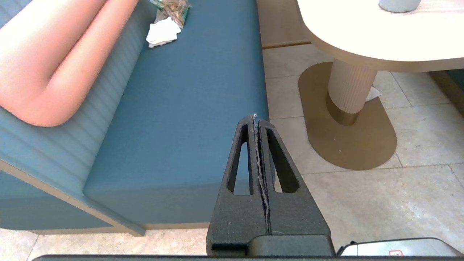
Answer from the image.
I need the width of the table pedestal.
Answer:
Somewhere near 40.2 centimeters.
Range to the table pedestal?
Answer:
About 100.3 centimeters from the camera.
